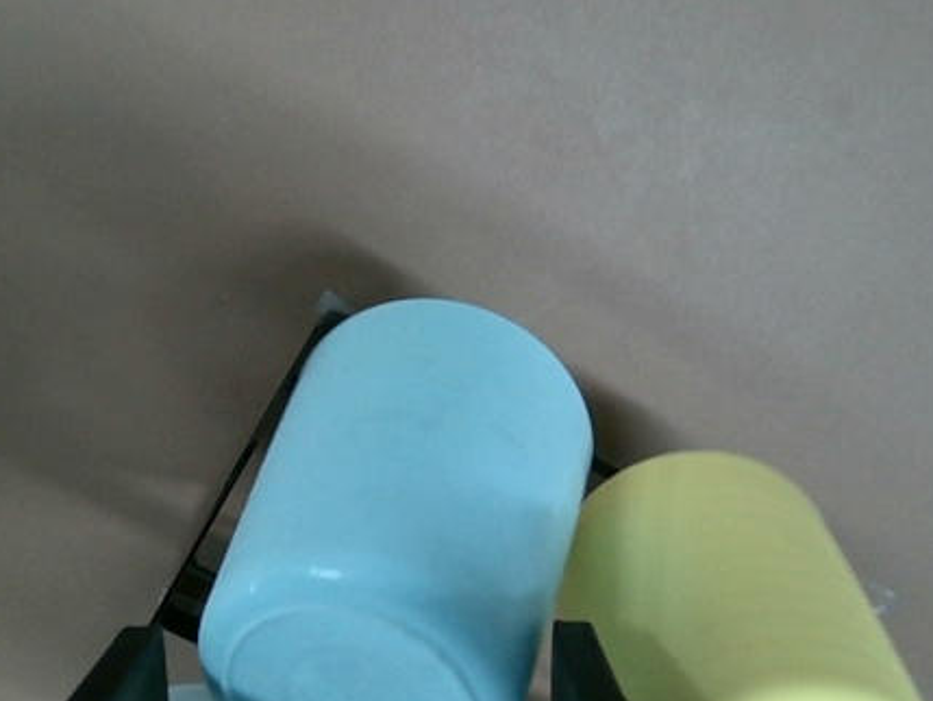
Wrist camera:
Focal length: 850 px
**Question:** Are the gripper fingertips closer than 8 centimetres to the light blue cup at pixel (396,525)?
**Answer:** yep

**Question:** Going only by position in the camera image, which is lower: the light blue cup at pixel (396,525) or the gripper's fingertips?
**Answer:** the gripper's fingertips

